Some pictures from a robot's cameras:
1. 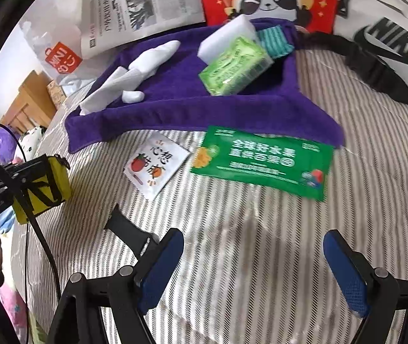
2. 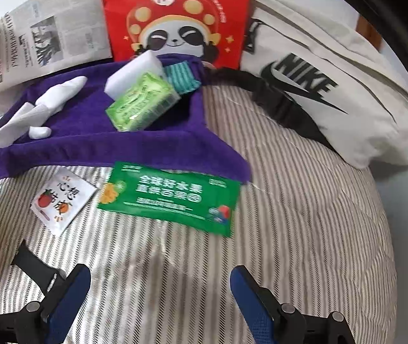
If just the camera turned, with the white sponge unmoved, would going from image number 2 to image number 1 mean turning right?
no
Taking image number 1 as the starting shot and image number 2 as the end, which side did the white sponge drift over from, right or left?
right
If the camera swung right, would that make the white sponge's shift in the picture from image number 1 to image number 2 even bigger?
yes
